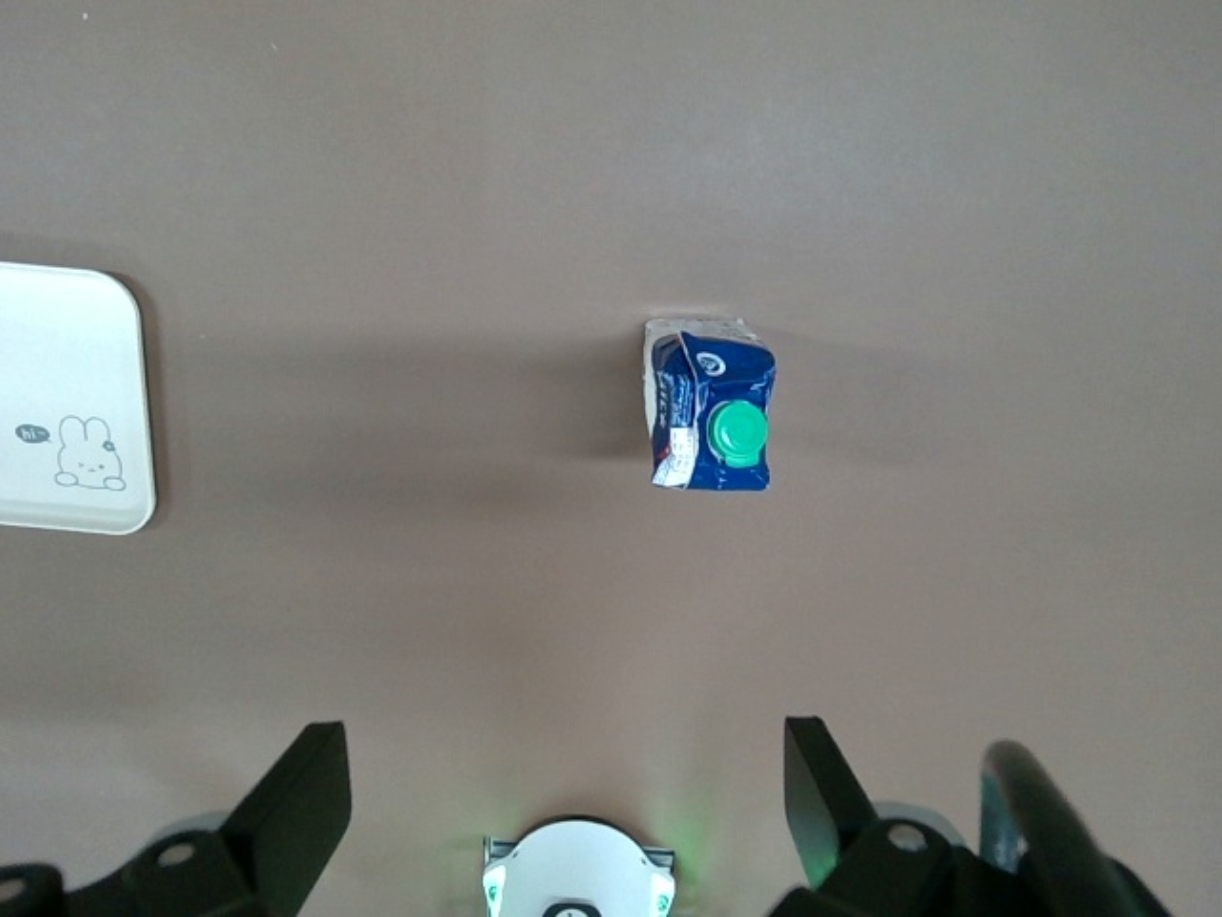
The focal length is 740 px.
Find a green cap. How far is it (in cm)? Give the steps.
Position in the image: (736, 421)
Edges: (737, 400), (737, 467)
Span in pixels = 467 - 400 = 67 px
Real span ~ 3.6 cm
Depth = focal length * real span / span in pixels = 740 * 3.6 / 67 = 39.8 cm
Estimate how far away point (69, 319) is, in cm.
58.1
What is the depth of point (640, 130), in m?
0.540
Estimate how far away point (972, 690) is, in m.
0.664
